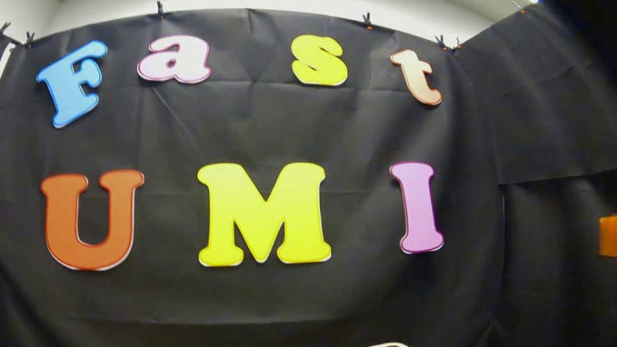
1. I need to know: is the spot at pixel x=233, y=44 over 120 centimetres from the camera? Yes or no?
No
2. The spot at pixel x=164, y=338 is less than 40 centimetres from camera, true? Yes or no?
No
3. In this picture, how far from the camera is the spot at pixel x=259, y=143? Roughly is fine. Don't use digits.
Seventy-eight centimetres
